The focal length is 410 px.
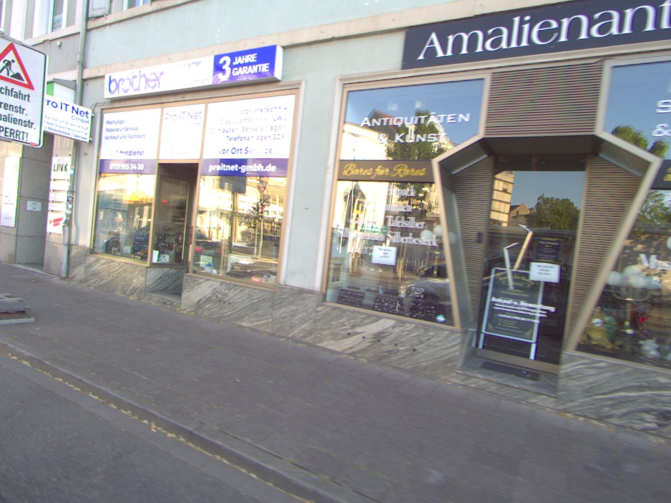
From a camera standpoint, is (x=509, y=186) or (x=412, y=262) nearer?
(x=412, y=262)

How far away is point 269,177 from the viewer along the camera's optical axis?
5927 millimetres

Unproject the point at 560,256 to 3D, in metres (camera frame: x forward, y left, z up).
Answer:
(4.81, -2.60, -0.06)

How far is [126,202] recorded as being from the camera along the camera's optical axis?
28.1ft

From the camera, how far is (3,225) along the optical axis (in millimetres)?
9637

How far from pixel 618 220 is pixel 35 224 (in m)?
11.4

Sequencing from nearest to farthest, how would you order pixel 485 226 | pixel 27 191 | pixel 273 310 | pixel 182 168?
pixel 485 226 → pixel 273 310 → pixel 182 168 → pixel 27 191

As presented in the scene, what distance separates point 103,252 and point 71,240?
0.75 m

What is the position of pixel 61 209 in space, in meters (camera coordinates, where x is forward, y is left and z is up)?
(8.44, 5.61, 0.82)

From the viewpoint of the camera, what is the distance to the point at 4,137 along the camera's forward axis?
17.6 feet

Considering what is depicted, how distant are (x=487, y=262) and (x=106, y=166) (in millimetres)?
6984

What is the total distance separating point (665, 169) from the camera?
145 inches

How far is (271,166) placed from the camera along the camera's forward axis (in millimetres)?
5871

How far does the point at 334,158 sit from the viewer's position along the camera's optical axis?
5.36 meters

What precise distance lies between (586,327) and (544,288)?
1256 mm

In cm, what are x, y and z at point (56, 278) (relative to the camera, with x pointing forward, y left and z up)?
(847, 575, -53)

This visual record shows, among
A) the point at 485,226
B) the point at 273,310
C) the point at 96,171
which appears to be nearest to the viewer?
the point at 485,226

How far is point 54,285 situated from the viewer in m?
7.62

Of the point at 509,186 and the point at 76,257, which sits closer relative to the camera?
the point at 76,257

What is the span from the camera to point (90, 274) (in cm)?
785

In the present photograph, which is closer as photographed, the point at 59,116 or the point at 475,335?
the point at 475,335

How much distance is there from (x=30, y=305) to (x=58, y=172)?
12.2ft

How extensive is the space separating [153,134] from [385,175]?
14.7 ft
